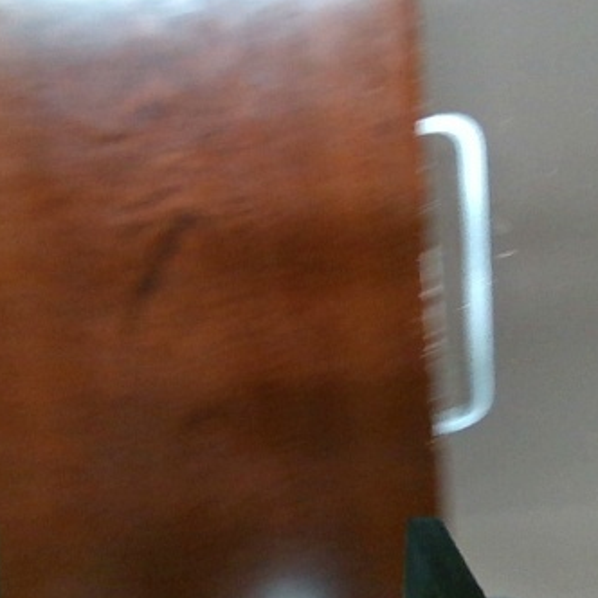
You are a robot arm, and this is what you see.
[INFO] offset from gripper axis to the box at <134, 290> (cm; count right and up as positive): -4, 5
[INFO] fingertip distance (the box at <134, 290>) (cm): 15
